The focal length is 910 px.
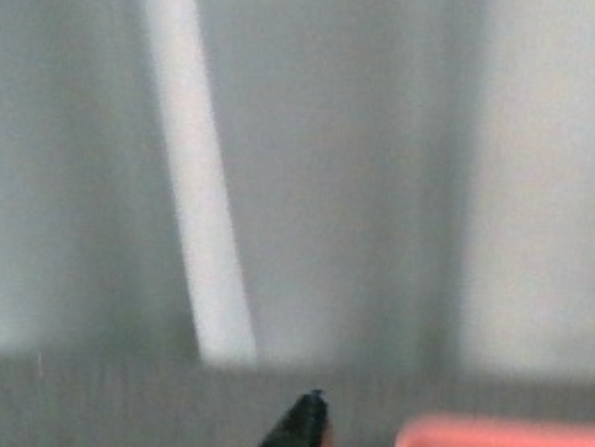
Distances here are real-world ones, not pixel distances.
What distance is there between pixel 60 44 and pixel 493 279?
0.840 feet

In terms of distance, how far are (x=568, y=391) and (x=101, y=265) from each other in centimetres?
28.2

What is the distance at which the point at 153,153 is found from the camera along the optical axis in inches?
19.85

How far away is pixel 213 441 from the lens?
0.483m

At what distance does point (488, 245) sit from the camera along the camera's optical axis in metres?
0.475

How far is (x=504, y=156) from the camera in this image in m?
0.439

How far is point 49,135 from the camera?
1.631 feet

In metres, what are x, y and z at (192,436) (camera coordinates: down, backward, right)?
(0.112, -0.487, -0.054)

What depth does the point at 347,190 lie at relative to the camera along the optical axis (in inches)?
18.84

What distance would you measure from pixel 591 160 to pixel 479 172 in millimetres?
57

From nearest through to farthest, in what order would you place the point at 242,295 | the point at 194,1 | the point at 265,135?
the point at 194,1 < the point at 265,135 < the point at 242,295

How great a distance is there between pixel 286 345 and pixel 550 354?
15.1cm

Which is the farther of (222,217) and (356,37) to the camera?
(222,217)

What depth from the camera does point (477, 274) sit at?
491mm

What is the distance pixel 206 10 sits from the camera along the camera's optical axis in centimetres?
39.8

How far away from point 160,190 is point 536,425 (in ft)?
0.792

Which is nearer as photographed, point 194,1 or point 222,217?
point 194,1

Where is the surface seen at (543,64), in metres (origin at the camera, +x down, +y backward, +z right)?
(-0.072, -0.403, 0.112)

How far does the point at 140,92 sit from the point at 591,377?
0.295 metres

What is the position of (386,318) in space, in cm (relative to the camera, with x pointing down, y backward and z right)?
(5.6, -54.0, 5.4)

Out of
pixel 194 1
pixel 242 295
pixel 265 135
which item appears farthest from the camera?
pixel 242 295

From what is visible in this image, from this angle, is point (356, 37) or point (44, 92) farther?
point (44, 92)

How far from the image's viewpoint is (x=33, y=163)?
0.502 meters
